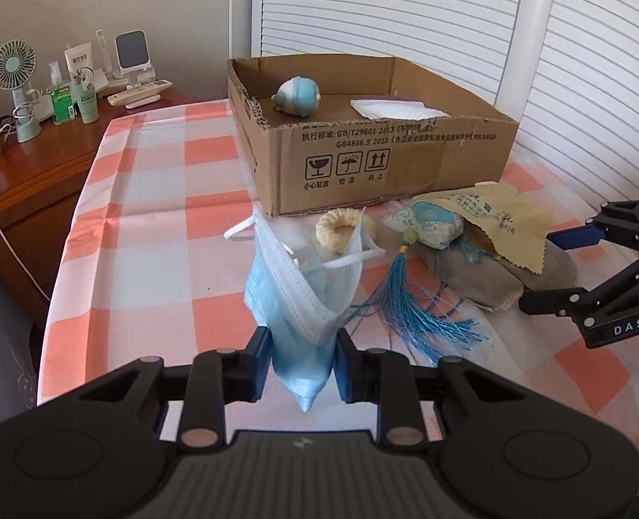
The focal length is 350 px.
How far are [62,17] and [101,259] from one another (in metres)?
0.761

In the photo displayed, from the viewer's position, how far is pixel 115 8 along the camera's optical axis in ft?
1.893

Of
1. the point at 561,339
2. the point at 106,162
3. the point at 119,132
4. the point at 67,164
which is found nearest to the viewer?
the point at 561,339

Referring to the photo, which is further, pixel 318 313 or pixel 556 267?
pixel 556 267

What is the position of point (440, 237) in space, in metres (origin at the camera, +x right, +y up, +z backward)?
(0.078, 0.014, -0.218)

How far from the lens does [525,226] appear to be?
0.247 metres

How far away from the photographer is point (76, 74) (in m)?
0.437

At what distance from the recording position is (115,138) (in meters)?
0.353

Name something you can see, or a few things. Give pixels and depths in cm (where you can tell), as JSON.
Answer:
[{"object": "fan", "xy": [18, 74]}, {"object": "blue-white toy", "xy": [297, 98], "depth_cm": 34.8}, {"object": "cream ring", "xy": [341, 229]}, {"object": "wooden nightstand", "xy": [40, 158], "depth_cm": 41.9}, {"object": "blue face mask", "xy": [302, 294], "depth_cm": 12.4}, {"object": "checked tablecloth", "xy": [157, 219], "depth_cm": 25.4}]

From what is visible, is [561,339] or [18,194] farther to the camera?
[18,194]

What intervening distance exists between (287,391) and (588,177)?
0.528 meters

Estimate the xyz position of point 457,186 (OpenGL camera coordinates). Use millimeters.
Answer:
(132, 69, -311)

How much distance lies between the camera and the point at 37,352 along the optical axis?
48.2 cm

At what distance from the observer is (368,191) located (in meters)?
0.277

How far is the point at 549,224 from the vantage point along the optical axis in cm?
24.9

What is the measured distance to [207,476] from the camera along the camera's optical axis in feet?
0.154

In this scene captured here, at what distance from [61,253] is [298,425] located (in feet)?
1.767

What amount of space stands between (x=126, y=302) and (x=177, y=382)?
14.3 cm
